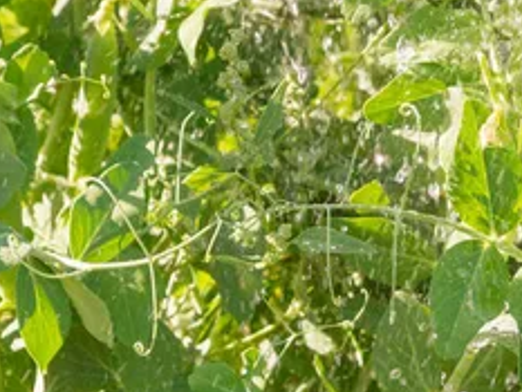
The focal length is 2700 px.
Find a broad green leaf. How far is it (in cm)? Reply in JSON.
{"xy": [485, 178], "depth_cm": 101.5}
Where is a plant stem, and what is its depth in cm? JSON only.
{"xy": [480, 238], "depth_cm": 102.8}
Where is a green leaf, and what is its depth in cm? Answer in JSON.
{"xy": [408, 364], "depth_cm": 109.0}
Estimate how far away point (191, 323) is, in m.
1.231
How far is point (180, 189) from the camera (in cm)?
114.9
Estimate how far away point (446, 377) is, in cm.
110.5
